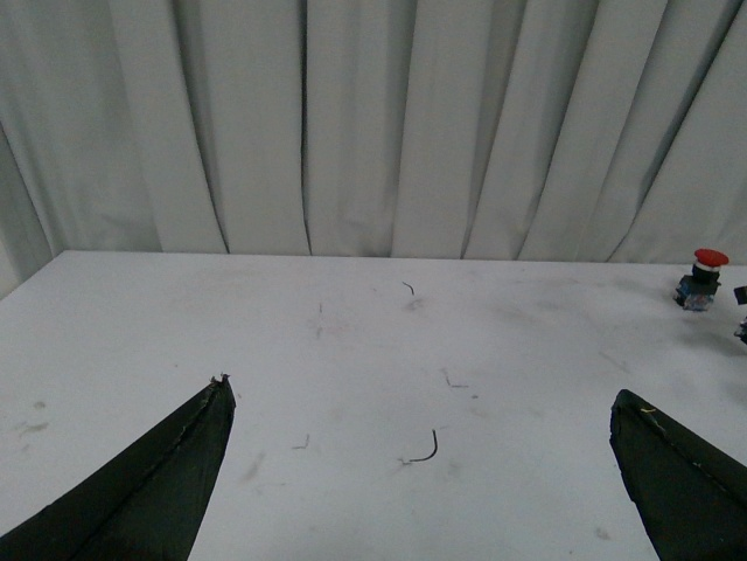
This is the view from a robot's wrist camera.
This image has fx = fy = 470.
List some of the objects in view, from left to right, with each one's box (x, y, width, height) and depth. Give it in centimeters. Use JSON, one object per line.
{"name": "gray curtain", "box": [0, 0, 747, 295], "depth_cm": 59.2}
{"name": "red emergency stop button", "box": [694, 248, 35, 20], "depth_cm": 58.3}

